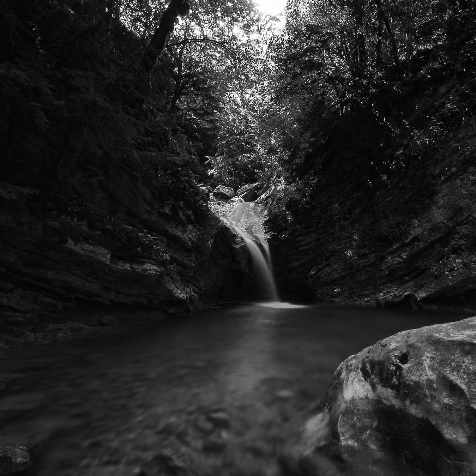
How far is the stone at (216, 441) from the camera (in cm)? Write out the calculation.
Edge pixels: (203, 442), (226, 442)
True size ≈ 20.8 cm
Apparent size = 226 - 203 = 23 px
Focal length ≈ 290 px
Depth = focal length · true size / apparent size = 290 · 20.8 / 23 = 262.3 cm
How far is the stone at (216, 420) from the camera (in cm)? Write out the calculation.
Edge pixels: (206, 418), (229, 418)
True size ≈ 23.3 cm
Apparent size = 229 - 206 = 23 px
Depth = focal length · true size / apparent size = 290 · 23.3 / 23 = 293.8 cm
